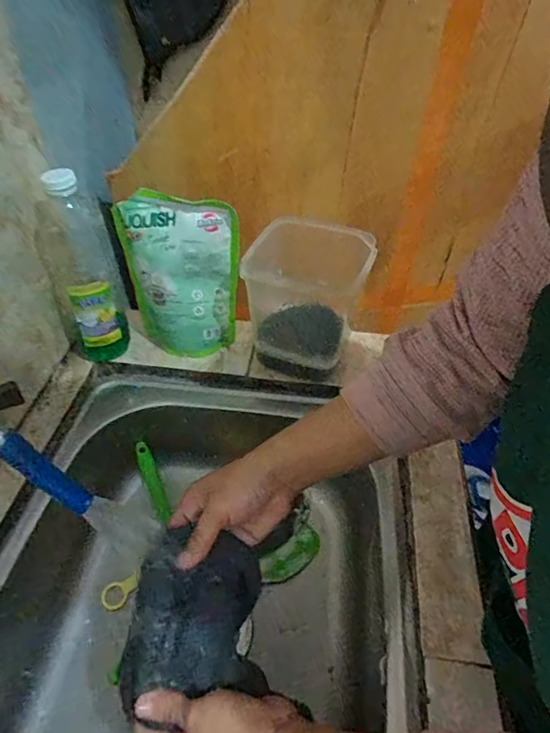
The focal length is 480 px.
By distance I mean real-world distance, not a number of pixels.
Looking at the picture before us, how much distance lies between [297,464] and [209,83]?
456 mm

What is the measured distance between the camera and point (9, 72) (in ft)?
1.501

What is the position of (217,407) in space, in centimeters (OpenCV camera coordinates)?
(-7.2, 5.3, 60.4)

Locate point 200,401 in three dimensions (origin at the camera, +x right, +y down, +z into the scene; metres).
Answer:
(-0.095, 0.044, 0.605)

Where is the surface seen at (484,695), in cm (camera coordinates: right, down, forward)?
(15.9, 24.9, 36.1)

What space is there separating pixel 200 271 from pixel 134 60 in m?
0.330

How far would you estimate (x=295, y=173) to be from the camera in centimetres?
72.1

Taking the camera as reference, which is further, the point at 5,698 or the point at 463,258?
the point at 463,258

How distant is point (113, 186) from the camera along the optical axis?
2.302 ft

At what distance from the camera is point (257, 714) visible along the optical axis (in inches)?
12.94

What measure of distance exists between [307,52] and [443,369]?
0.453 meters

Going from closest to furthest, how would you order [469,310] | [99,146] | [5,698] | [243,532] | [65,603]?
[469,310], [243,532], [5,698], [65,603], [99,146]

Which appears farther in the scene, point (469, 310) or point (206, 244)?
point (206, 244)

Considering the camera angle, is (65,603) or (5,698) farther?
(65,603)

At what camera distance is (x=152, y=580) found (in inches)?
15.06

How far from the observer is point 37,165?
1.677 ft

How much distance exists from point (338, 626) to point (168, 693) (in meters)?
0.219

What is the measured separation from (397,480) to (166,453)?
0.297 metres

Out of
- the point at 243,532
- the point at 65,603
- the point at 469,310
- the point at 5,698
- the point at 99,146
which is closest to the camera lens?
the point at 469,310

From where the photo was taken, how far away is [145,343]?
0.648 metres

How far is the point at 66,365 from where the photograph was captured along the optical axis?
61.5cm

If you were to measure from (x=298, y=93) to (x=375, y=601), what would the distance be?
625 millimetres

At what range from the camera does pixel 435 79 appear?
0.645 metres
